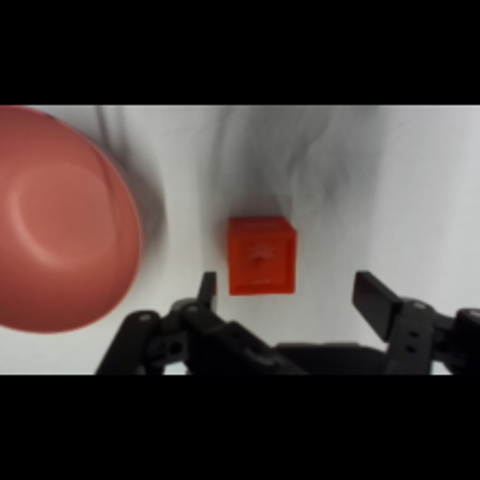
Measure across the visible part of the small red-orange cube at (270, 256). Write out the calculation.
Physical size ≈ 5.2 cm
Edge pixels: (228, 256), (294, 256)
Size in pixels = 294 − 228 = 66 px
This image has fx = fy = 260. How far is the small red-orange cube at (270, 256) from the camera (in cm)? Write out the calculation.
Depth = focal length × physical size / size in pixels = 260 × 5.2 / 66 = 20.5 cm
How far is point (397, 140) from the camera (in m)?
0.228
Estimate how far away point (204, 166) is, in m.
0.232
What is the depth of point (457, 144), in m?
0.229
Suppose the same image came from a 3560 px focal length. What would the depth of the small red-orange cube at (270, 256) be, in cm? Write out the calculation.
Depth = focal length × physical size / size in pixels = 3560 × 5.2 / 66 = 280.5 cm
